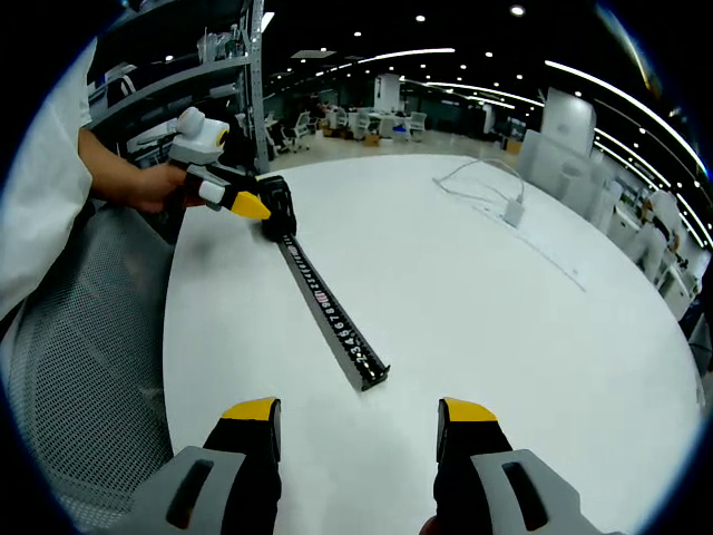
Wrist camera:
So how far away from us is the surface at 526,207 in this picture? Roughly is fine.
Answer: 51cm
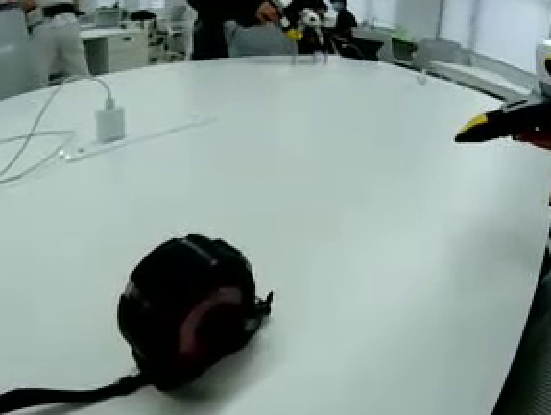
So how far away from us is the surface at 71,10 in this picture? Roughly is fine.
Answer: 228cm
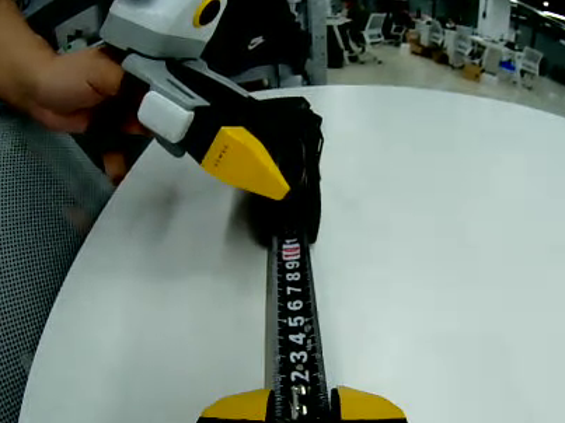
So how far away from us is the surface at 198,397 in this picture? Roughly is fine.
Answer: 12cm
